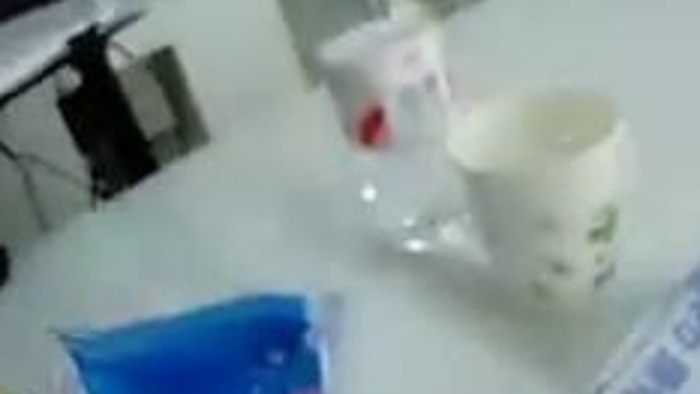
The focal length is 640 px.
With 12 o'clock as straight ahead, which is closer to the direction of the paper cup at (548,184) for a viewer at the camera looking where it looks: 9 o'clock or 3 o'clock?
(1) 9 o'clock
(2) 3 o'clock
(2) 3 o'clock
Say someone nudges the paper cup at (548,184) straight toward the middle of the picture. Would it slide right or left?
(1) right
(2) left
(2) left
